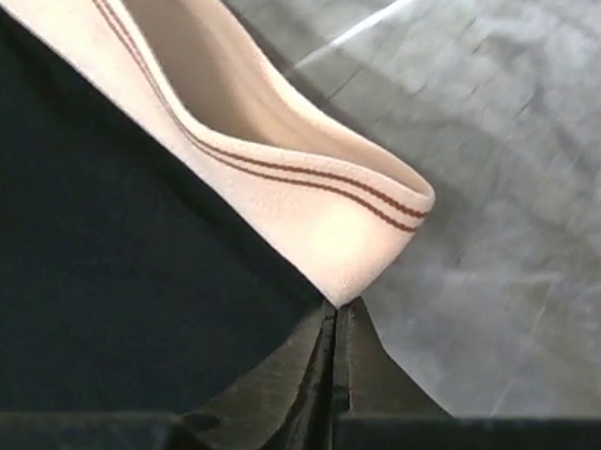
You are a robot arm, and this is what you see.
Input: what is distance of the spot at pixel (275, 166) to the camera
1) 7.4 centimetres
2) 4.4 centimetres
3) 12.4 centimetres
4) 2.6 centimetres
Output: 3)
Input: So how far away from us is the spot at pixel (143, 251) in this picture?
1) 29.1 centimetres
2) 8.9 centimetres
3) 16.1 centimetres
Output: 3)
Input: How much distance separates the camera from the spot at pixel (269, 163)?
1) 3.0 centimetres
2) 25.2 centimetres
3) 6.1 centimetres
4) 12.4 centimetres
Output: 4)
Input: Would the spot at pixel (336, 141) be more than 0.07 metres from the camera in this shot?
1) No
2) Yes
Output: 2)
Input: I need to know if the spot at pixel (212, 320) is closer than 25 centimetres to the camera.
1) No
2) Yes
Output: 2)
